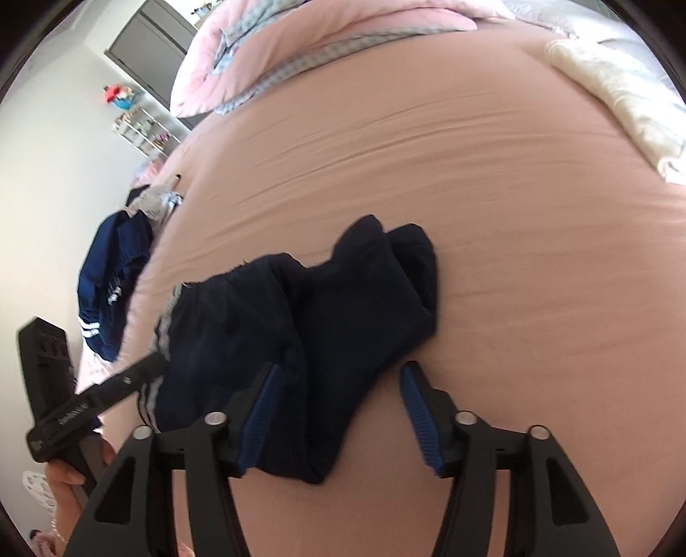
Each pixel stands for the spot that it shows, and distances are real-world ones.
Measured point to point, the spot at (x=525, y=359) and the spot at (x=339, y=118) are 31.7 cm apart.
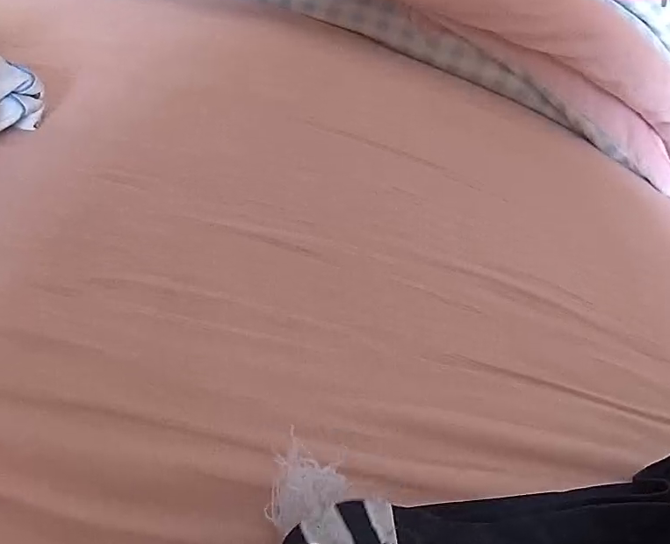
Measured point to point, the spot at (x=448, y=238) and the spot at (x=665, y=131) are 48.7 cm apart.
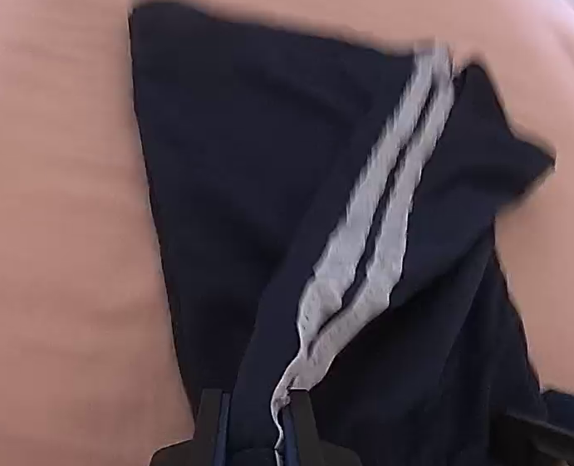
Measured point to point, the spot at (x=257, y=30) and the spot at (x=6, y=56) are 12.5 cm apart.
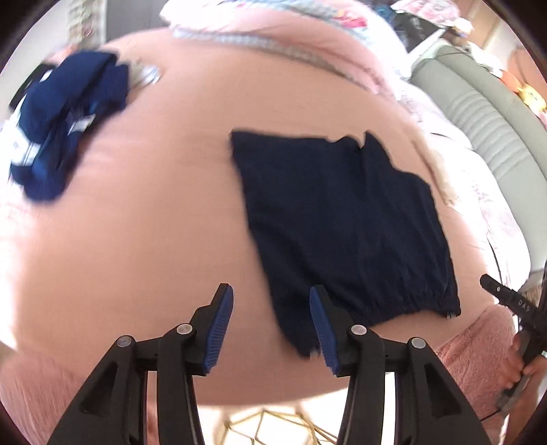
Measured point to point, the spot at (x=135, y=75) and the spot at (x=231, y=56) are 26.7 cm apart.
